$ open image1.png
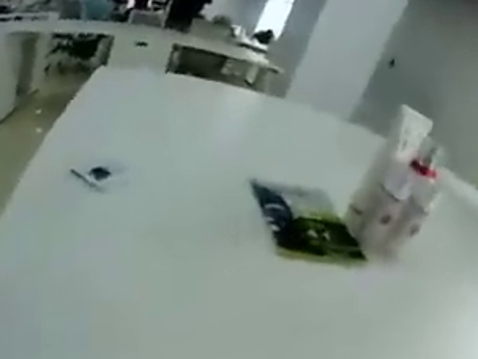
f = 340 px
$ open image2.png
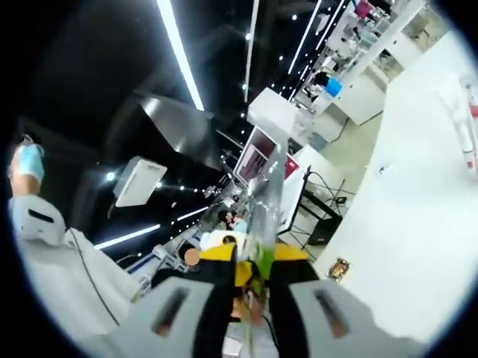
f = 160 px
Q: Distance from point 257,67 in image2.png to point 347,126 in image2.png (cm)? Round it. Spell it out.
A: Two hundred sixty-eight centimetres
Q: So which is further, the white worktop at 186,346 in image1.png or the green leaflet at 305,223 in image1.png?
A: The green leaflet
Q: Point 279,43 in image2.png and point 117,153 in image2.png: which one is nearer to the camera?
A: Point 117,153 in image2.png
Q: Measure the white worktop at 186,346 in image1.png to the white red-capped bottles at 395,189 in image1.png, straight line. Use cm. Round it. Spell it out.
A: Thirty centimetres
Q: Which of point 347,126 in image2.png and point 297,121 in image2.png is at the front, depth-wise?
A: Point 347,126 in image2.png
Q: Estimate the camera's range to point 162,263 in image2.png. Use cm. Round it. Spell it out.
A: Three hundred ninety-seven centimetres
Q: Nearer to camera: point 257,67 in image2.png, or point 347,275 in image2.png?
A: Point 347,275 in image2.png
